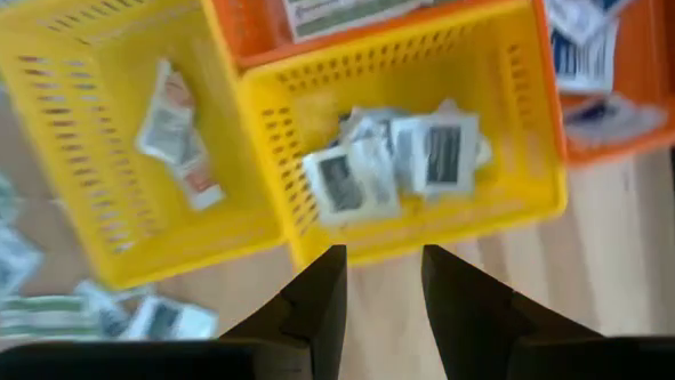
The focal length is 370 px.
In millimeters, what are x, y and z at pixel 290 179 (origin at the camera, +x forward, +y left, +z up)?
(218, 27, 6)

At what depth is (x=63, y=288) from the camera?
0.278 m

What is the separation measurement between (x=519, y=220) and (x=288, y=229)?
0.125m

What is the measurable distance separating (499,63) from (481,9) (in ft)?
0.147

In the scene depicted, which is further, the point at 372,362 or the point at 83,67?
the point at 372,362

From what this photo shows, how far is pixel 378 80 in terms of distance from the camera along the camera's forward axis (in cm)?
23.3

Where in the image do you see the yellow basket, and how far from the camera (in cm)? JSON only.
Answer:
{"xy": [519, 116], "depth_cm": 20.6}

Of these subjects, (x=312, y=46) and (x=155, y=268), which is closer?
(x=312, y=46)

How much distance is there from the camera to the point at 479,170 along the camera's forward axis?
0.785 feet

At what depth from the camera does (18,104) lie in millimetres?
194

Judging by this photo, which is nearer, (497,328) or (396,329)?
(497,328)

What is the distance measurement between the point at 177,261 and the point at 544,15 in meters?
0.229

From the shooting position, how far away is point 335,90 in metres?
0.236

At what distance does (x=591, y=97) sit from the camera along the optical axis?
0.735 ft

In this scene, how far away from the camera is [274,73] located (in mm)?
190

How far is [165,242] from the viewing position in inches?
9.67

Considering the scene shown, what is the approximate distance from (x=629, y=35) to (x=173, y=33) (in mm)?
280

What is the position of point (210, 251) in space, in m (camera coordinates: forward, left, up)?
(0.211, 0.071, -0.035)
